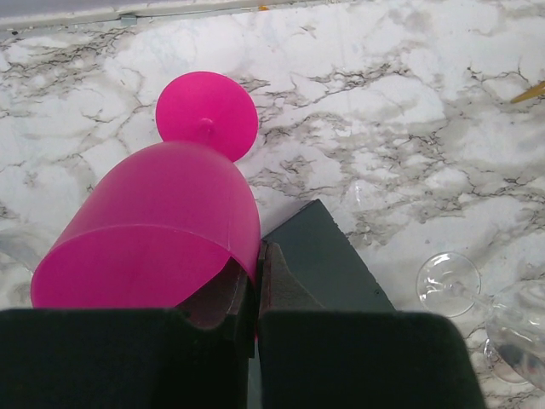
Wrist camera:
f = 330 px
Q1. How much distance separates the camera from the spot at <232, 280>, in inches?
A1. 4 in.

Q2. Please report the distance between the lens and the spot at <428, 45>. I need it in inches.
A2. 13 in.

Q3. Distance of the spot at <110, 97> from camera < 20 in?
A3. Yep.

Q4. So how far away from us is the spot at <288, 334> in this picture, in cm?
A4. 3 cm.

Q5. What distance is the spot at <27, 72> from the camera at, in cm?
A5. 32 cm.

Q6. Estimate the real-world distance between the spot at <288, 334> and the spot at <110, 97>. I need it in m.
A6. 0.36 m.

